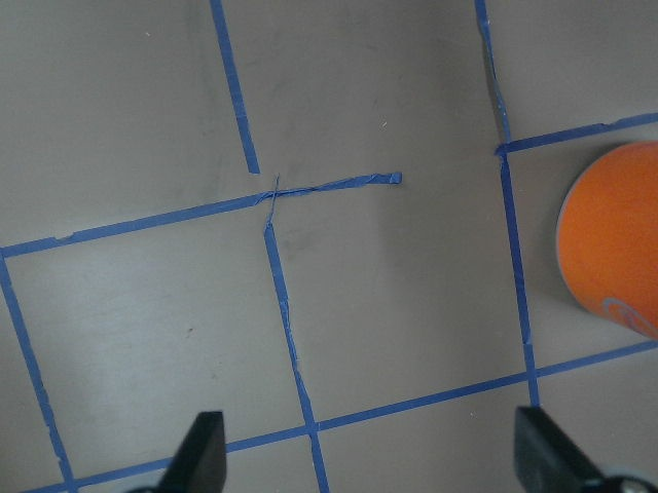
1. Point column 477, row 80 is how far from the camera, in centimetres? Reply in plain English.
Its depth is about 45.1 centimetres.
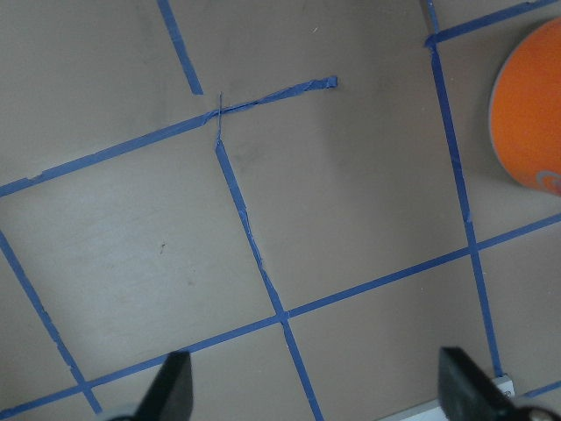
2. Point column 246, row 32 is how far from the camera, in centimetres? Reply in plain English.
Its depth is about 39.0 centimetres.
